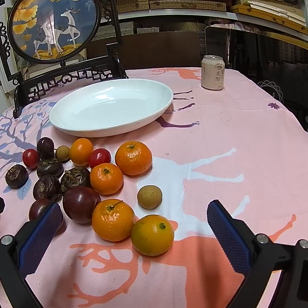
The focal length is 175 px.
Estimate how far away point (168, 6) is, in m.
0.85
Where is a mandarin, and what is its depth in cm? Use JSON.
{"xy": [113, 220], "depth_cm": 13.9}
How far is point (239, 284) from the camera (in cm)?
9.6
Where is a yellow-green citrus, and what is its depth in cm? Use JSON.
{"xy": [152, 235], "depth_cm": 12.3}
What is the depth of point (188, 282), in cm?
11.1
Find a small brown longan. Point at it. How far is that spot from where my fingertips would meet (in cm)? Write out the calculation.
Where the fingertips would meet: at (137, 200), depth ≈ 12.9 cm
Small brown longan: at (150, 196), depth ≈ 16.9 cm
Forward = object depth - fingertip depth = 16.9 - 12.9 = 4.0 cm
Right of the fingertips ≈ 1.3 cm
Down from the fingertips ≈ 0.7 cm
Distance = √(forward² + right² + down²) = √(4.0² + 1.3² + 0.7²) = 4.3 cm
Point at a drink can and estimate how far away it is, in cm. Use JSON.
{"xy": [213, 73], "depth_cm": 38.6}
